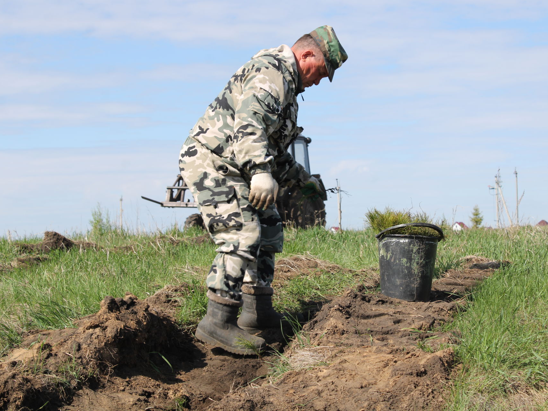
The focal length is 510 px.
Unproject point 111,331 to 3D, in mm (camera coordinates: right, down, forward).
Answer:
(-896, 693, 2802)

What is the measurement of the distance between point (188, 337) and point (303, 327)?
0.78 metres

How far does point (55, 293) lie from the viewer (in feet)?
12.9

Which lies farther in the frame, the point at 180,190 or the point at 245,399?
the point at 180,190

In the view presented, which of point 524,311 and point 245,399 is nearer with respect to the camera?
point 245,399

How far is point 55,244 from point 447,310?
522 cm

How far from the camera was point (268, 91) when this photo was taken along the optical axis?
10.2ft

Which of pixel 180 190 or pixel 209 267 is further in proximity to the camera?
pixel 180 190

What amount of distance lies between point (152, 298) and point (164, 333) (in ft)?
2.32

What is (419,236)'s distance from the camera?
153 inches

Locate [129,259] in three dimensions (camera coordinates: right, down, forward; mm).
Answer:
(-1527, 573, 5382)

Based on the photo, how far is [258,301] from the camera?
11.3ft

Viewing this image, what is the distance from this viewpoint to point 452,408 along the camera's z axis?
223cm

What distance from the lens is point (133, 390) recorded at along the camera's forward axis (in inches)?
104

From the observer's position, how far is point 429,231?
402 centimetres

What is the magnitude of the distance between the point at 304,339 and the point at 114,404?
1.23m

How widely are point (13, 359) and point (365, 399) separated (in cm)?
182

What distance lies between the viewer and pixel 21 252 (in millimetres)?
6755

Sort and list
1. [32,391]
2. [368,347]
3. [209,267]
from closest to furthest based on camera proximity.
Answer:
1. [32,391]
2. [368,347]
3. [209,267]

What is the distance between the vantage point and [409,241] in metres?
3.90

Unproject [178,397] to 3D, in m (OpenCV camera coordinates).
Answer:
(-0.50, 1.01, 2.66)

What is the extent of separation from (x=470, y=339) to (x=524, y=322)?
0.57 metres

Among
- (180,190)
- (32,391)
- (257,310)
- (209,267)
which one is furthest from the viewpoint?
(180,190)
